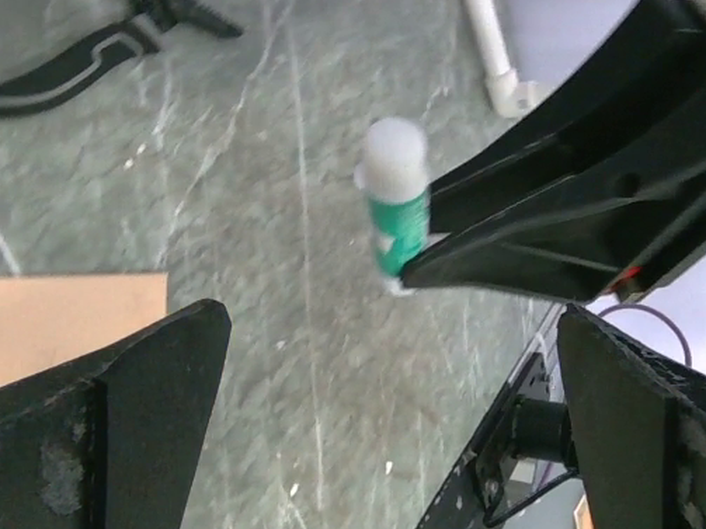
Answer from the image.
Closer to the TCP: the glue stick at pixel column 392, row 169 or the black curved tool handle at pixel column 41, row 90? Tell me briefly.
The glue stick is the closer one.
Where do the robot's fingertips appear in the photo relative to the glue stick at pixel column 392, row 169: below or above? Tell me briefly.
The robot's fingertips appear below the glue stick at pixel column 392, row 169 in the photo.
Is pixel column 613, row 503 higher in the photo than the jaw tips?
No.
